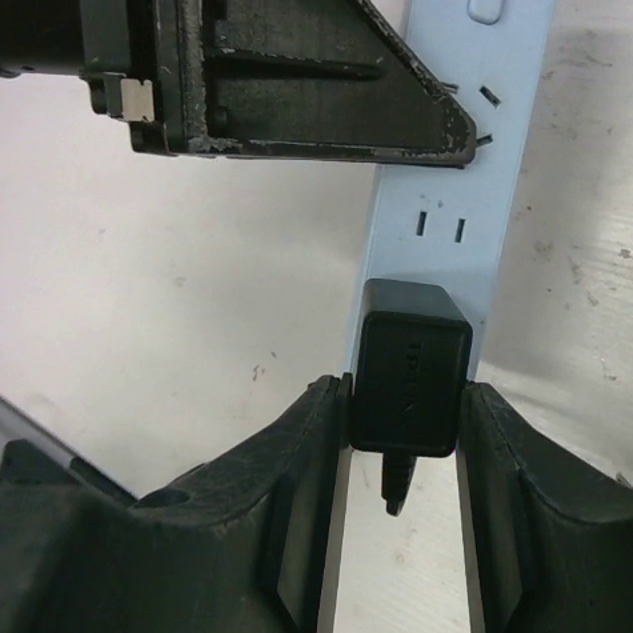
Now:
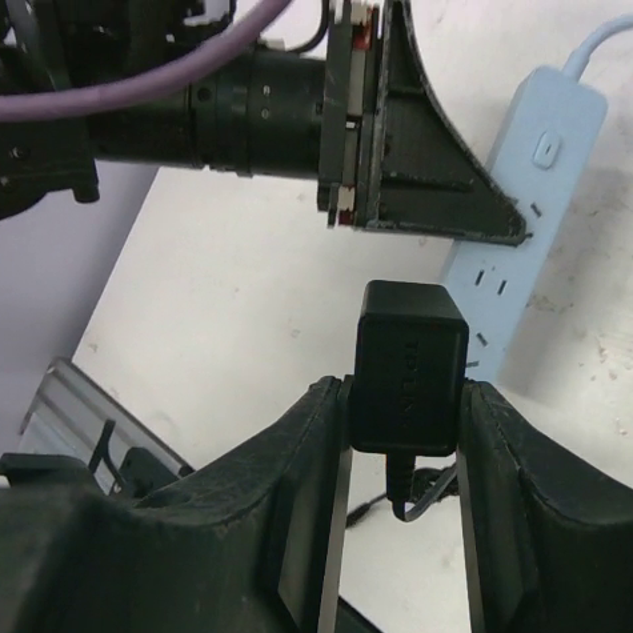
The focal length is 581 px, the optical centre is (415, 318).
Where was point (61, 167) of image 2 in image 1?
moved
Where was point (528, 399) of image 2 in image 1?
[482, 341]
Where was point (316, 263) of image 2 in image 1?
[194, 189]
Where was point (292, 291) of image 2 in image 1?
[168, 225]
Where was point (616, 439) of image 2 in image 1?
[603, 386]
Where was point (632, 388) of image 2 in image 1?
[620, 316]
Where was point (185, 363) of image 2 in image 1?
[57, 330]
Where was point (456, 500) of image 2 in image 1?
hidden
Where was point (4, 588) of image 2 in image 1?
on the gripper
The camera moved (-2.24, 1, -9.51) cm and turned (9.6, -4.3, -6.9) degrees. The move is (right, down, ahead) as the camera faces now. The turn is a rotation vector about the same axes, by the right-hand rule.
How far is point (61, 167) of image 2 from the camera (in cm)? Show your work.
In image 1: it moved, so can't triangulate
Estimated depth ≈ 22.5 cm
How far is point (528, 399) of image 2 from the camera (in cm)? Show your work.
In image 1: (482, 341)
Lens distortion: small
Corrected for the turn = (482, 341) rotated by (-9.6, 4.3, 6.9) degrees = (519, 452)
Disparity in y = 452 − 399 = 53 px
Pixels from centre = 452 − 318 = 134 px
Depth = (focal length × move down − pixels from centre × move ahead) / disparity = (581 × 1 − 134 × (-9.51)) / 53 = (581 − (-1274.34)) / 53 = 1855.34 / 53 = 35.0 cm
